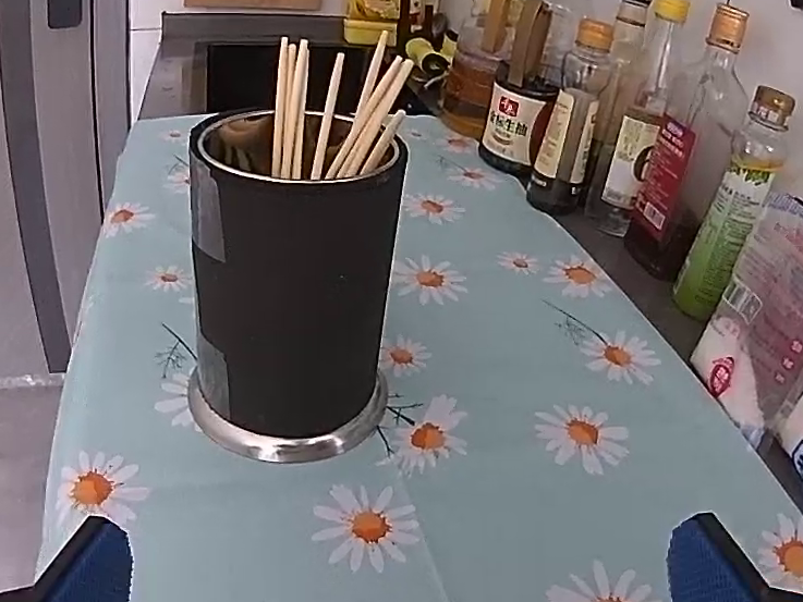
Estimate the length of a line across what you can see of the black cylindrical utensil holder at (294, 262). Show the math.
Physical size ≈ 9.7 cm
Opposite edges: (196, 281), (386, 299)
Apparent size = √((386 - 196)² + (299 - 281)²) = 191 px
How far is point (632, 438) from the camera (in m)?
0.41
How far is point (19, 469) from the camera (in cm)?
135.2
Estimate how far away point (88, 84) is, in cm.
115.6
